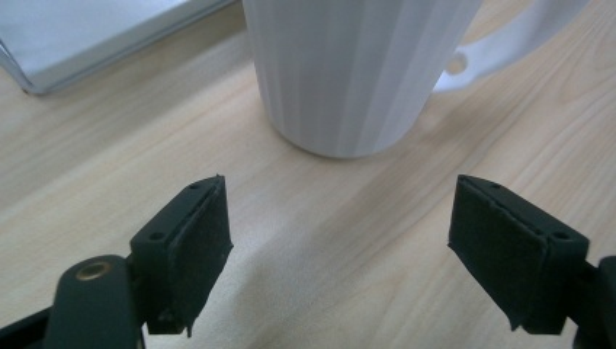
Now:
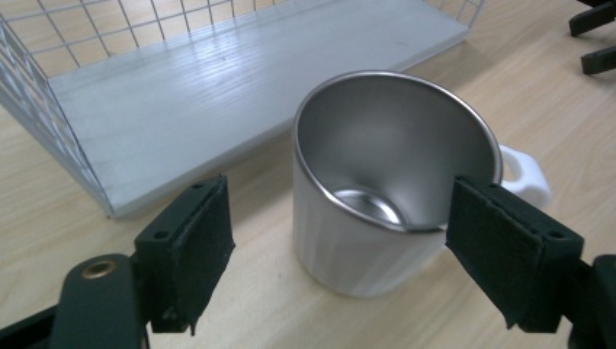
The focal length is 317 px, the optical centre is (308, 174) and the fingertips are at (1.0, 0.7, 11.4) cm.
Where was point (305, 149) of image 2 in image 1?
out of view
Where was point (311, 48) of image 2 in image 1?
out of view
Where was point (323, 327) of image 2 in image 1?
[304, 197]
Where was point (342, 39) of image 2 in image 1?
out of view
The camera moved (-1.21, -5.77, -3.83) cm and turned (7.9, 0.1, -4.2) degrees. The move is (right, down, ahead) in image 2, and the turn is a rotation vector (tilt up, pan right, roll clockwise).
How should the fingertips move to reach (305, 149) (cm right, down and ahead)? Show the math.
Match in image 1: out of view, so can't triangulate
Depth by eye ≈ 16.7 cm
Right of the camera = (x - centre x) × depth / focal length = (305 - 308) × 16.7 / 317 = -0.2 cm
Down from the camera = (y - centre y) × depth / focal length = (149 - 174) × 16.7 / 317 = -1.3 cm
From the fingertips = (right, down, depth) - fingertips = (-0.2, -1.3, 16.7) - (1.0, 0.7, 11.4) = (-1.2, -2.0, 5.3) cm
Would closing now pinch that exact spot? no
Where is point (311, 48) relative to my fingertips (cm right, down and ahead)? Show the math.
Match in image 1: out of view, so can't triangulate
Depth by eye ≈ 30.7 cm
Right of the camera = (x - centre x) × depth / focal length = (311 - 308) × 30.7 / 317 = 0.3 cm
Down from the camera = (y - centre y) × depth / focal length = (48 - 174) × 30.7 / 317 = -12.2 cm
From the fingertips = (right, down, depth) - fingertips = (0.3, -12.2, 30.7) - (1.0, 0.7, 11.4) = (-0.7, -12.9, 19.3) cm
Would closing now pinch that exact spot? no
